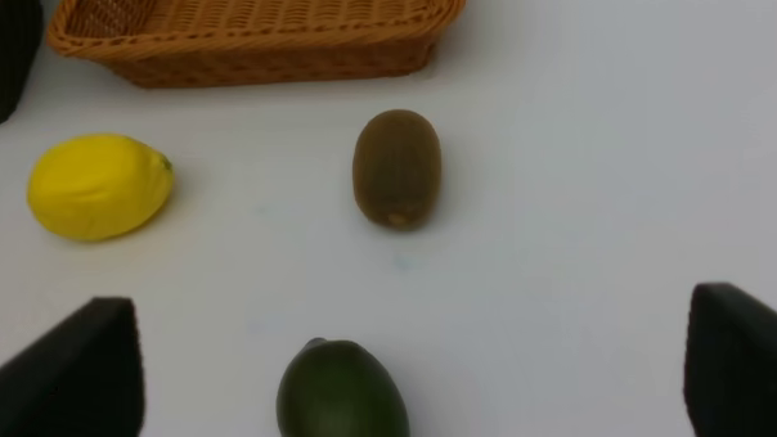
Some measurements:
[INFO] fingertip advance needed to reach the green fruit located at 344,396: 0.17m.
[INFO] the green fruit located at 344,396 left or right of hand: Left.
